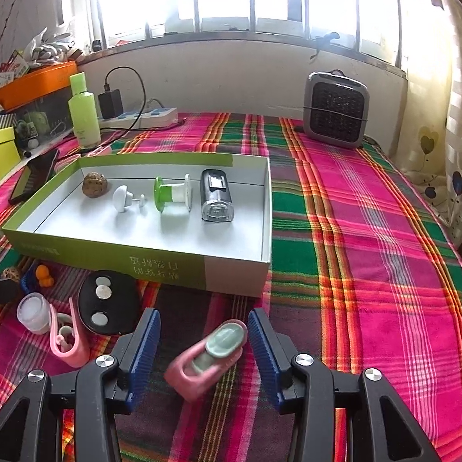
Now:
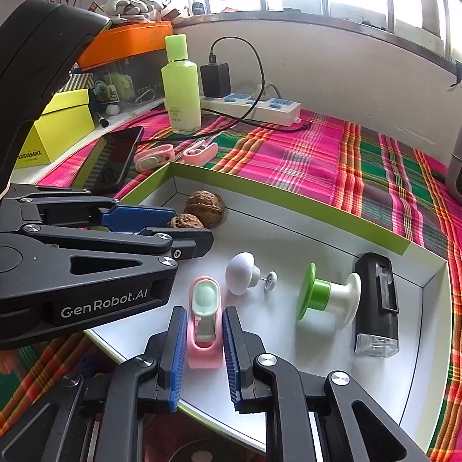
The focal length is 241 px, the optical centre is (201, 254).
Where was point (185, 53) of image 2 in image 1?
[85, 87]
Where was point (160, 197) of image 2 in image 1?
[73, 181]
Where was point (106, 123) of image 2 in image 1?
[29, 154]
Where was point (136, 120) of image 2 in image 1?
[52, 148]
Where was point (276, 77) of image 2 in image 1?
[161, 92]
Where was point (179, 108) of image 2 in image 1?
[83, 129]
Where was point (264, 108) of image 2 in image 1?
[147, 117]
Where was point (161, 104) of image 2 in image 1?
[71, 132]
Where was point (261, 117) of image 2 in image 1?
[146, 124]
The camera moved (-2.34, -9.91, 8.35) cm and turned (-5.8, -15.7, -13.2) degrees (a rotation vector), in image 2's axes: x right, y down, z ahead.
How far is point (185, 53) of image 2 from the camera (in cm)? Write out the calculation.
Match in image 1: (85, 87)
Lens distortion: too large to triangulate
Depth by eye ~ 23.9 cm
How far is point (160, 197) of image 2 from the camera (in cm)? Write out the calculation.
Match in image 1: (73, 181)
Lens distortion: too large to triangulate
Depth by eye ~ 20.8 cm
